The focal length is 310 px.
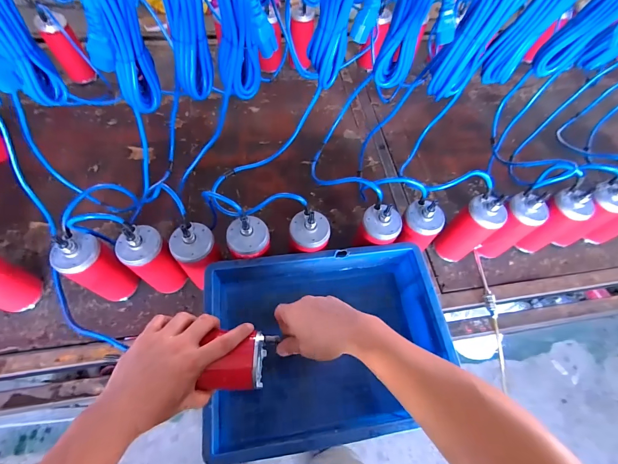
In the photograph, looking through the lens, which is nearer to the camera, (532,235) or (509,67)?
(509,67)

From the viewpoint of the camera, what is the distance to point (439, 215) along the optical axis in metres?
0.59

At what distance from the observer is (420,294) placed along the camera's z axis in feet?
1.88

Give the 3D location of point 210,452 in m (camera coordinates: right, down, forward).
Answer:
(-0.134, 0.301, 0.419)

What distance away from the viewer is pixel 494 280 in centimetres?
72.1

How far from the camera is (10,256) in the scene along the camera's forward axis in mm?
685

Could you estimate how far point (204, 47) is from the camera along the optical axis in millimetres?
460

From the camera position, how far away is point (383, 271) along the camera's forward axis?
68.1 cm

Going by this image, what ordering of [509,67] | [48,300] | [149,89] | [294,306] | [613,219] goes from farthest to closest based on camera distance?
1. [613,219]
2. [48,300]
3. [509,67]
4. [149,89]
5. [294,306]

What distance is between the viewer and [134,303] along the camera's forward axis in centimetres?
64.8

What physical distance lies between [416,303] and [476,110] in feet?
2.49

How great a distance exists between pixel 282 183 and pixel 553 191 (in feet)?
2.02

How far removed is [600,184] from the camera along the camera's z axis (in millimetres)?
664

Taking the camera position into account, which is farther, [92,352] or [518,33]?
[92,352]

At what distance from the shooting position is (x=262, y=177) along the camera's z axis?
0.82m

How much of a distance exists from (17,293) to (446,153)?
108.4 cm

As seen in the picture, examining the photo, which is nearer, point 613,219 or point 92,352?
point 92,352

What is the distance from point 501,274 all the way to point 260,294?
1.861ft

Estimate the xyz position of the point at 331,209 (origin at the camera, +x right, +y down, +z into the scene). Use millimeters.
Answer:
(59, -57, 793)

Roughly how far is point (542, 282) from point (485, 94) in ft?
2.22

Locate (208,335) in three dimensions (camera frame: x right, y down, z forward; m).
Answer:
(-0.141, 0.145, 0.432)

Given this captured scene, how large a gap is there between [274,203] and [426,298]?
42.3 centimetres

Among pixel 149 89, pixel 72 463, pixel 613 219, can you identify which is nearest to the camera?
pixel 72 463
